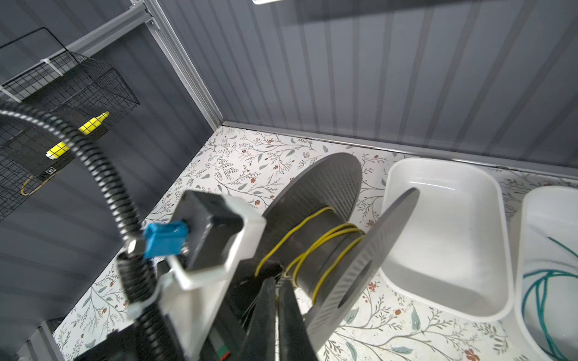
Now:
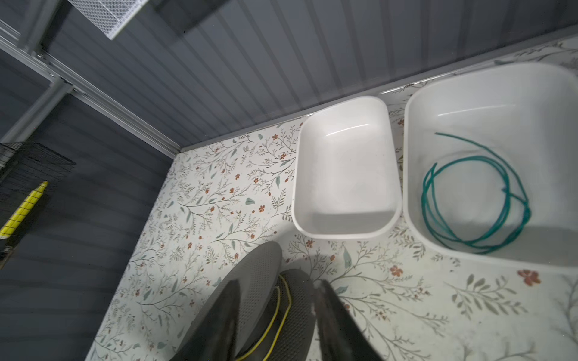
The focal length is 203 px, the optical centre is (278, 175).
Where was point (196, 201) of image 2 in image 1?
[238, 185]
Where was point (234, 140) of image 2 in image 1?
[292, 140]
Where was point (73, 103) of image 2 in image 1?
[144, 34]
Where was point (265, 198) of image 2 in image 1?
hidden
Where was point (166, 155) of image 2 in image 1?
[207, 122]
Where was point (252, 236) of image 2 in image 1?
hidden
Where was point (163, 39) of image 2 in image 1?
[280, 17]
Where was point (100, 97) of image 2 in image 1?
[171, 40]
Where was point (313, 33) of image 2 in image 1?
[440, 81]
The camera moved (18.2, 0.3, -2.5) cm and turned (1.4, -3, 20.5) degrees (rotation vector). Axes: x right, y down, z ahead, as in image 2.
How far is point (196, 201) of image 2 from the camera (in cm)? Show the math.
Match in image 1: (238, 185)
Lens distortion: small
Corrected for the turn = (238, 185) rotated by (-1.4, 3, -20.5) degrees = (255, 201)
Disparity in x = 255 − 196 = 59 px
Pixels from centre = 255 − 278 = -23 px
Depth = (focal length × move right − pixels from centre × move ahead) / disparity = (203 × 18.2 − (-23) × (-2.5)) / 59 = (3694.6 − 57.5) / 59 = 3637.1 / 59 = 61.6 cm
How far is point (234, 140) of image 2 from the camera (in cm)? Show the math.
Match in image 1: (292, 140)
Lens distortion: small
Corrected for the turn = (292, 140) rotated by (-1.4, 3, -20.5) degrees = (290, 140)
Disparity in x = 290 − 234 = 56 px
Pixels from centre = 290 − 278 = 12 px
Depth = (focal length × move right − pixels from centre × move ahead) / disparity = (203 × 18.2 − 12 × (-2.5)) / 56 = (3694.6 − (-30)) / 56 = 3724.6 / 56 = 66.5 cm
